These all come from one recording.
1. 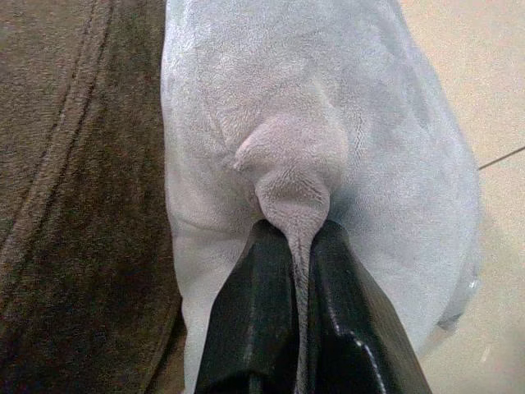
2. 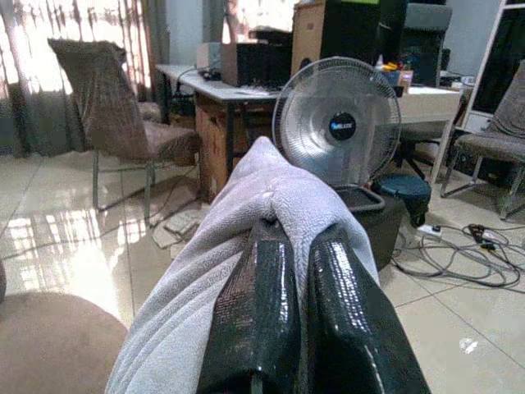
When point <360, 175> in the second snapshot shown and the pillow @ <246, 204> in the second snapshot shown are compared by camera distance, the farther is point <360, 175> in the second snapshot shown.
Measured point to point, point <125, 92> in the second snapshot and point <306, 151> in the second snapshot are 717 millimetres apart.
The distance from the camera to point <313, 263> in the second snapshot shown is 72 millimetres.
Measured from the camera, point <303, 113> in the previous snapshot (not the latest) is 92 millimetres away.
